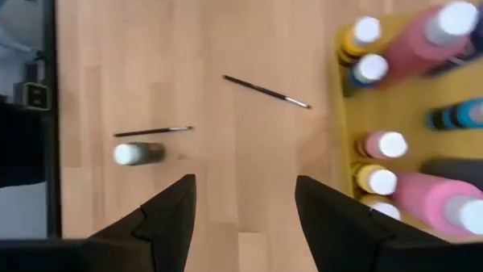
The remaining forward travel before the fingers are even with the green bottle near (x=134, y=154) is 22.0 centimeters.
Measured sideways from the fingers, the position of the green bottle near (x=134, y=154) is 12.9 centimeters to the left.
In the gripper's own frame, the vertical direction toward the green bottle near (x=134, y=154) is down.
